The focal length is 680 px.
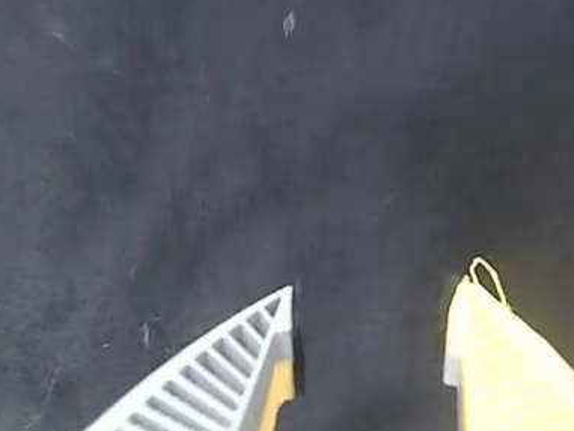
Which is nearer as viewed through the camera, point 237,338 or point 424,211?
point 237,338

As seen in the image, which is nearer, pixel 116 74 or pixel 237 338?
pixel 237 338

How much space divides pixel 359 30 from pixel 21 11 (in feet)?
0.286

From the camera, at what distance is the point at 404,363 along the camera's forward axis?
0.189 metres

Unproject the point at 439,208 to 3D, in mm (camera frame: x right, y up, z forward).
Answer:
(41, 2, 183)

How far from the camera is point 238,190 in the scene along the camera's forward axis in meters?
0.185

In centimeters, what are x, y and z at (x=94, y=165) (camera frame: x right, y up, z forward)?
(-5.1, 1.3, 18.5)

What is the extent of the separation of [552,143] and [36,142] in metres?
0.137

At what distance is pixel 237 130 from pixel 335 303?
54 millimetres

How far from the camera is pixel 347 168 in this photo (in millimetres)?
182

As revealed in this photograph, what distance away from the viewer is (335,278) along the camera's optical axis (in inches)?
7.36

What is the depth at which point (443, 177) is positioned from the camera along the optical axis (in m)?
0.182

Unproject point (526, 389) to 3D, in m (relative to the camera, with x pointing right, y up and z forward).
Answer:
(0.034, -0.025, 0.097)

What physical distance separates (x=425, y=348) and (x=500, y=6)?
9.4cm

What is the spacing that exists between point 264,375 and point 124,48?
10.8cm

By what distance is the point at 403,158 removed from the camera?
181 mm

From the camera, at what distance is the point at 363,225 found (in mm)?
184

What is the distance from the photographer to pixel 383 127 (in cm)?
18.1

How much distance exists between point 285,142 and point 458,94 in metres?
0.048

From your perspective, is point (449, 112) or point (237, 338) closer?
point (237, 338)

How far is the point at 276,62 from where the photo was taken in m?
0.180
